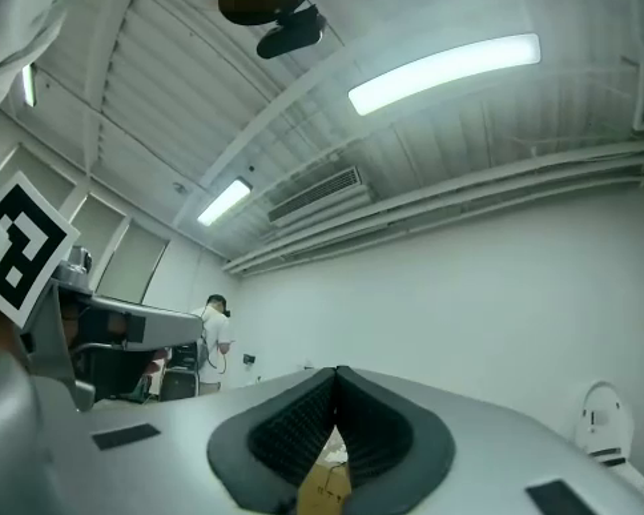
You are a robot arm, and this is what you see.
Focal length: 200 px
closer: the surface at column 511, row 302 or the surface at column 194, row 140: The surface at column 511, row 302.
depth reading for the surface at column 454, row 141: 1.44 m.
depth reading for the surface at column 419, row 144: 1.56 m.
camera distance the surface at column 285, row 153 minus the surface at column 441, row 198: 0.28 m.
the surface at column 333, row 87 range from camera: 1.30 m.
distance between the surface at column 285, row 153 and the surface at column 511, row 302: 2.36 m.
